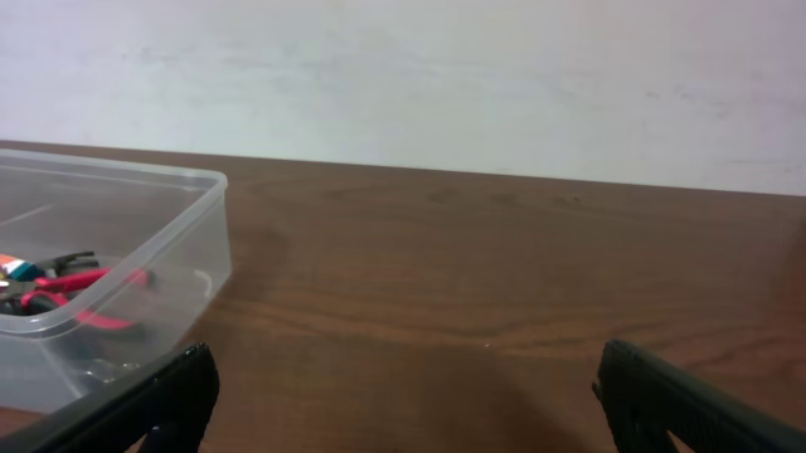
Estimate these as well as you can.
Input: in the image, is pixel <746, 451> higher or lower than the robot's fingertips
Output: lower
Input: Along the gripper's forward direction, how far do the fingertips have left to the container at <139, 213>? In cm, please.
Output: 26.9 centimeters
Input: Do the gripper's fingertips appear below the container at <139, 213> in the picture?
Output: yes
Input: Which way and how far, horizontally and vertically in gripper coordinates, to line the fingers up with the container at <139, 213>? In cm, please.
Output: 24.0 centimeters to the left; 7.4 centimeters down
